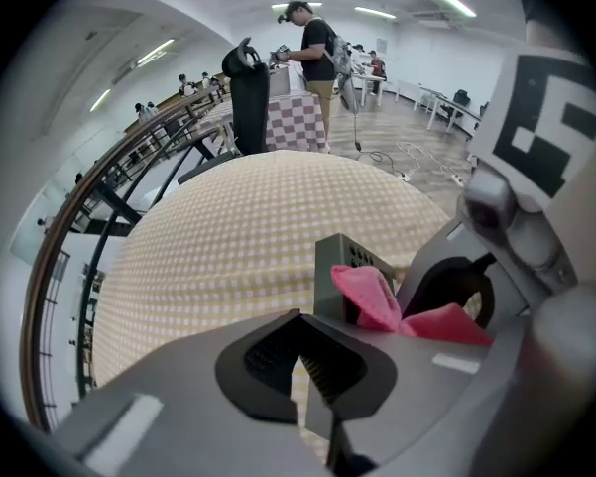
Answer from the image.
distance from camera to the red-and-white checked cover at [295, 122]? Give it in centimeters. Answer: around 117.7 cm
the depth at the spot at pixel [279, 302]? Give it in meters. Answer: around 0.220 m
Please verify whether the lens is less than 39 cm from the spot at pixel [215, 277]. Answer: yes
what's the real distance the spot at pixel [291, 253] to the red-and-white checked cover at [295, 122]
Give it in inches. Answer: around 56.2 in
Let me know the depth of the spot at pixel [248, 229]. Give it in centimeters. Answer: around 29.5 cm
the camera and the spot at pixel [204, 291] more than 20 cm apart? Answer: yes
